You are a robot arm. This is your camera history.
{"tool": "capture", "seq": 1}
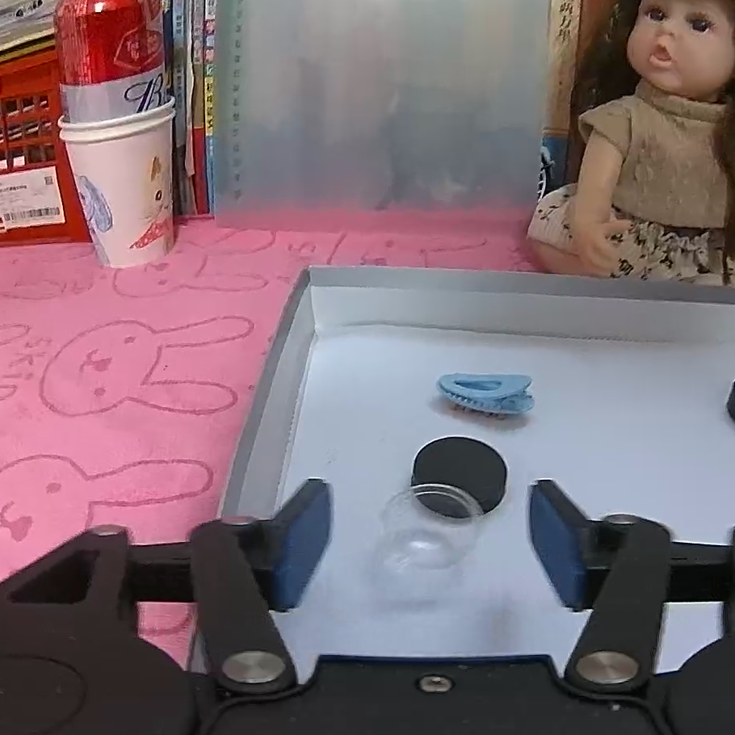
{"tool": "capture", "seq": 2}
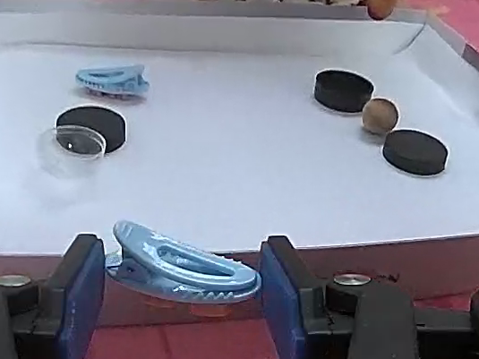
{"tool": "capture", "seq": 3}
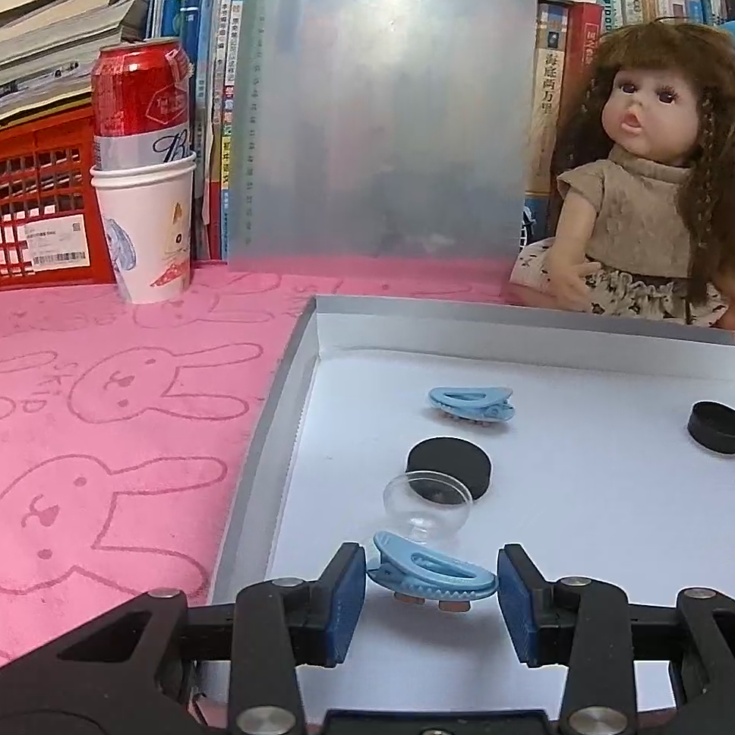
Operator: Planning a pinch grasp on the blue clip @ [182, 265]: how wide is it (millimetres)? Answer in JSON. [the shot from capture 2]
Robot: {"estimate_mm": 15}
